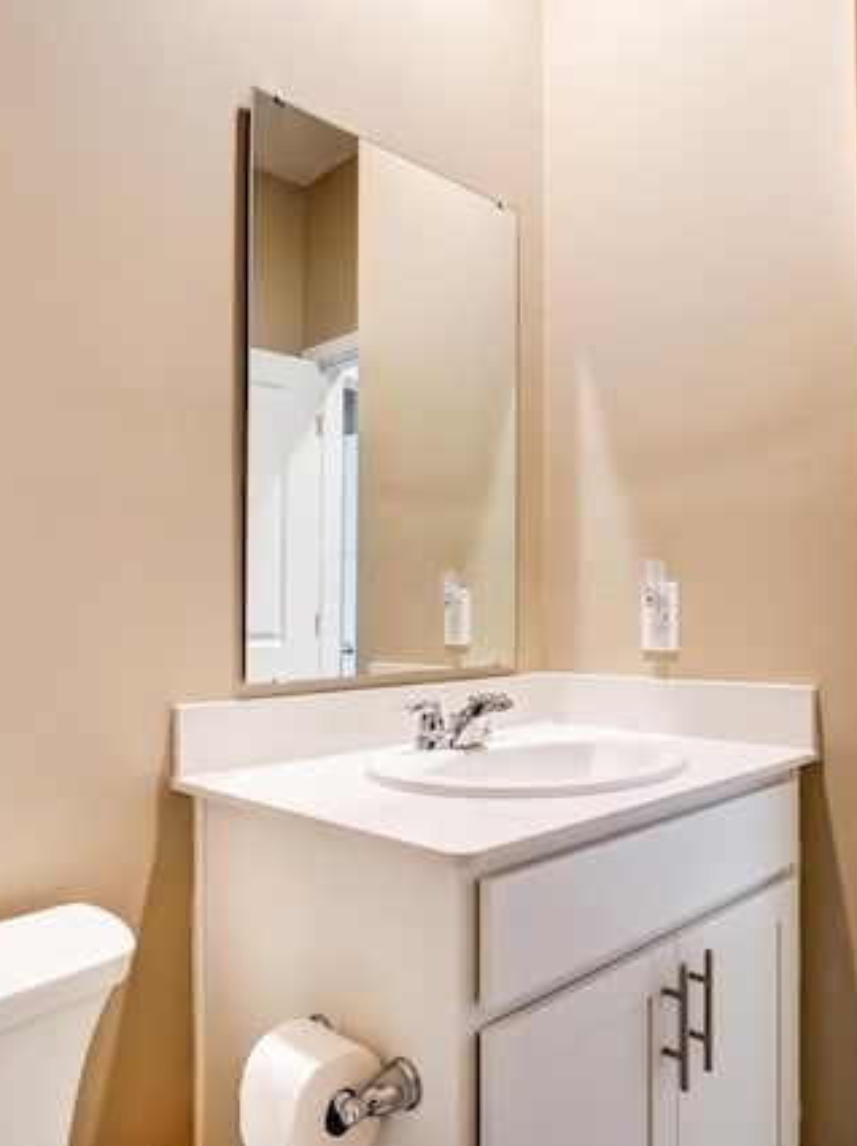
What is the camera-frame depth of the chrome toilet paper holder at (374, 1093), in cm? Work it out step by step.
Opposite edges: (323, 1113), (421, 1078)
Actual size across the line of sight ≈ 10.7 cm
Size in pixels = √((421 - 323)² + (1113 - 1078)²) = 104 px
Focal length ≈ 900 px
Depth = focal length · actual size / size in pixels = 900 · 10.7 / 104 = 92.6 cm
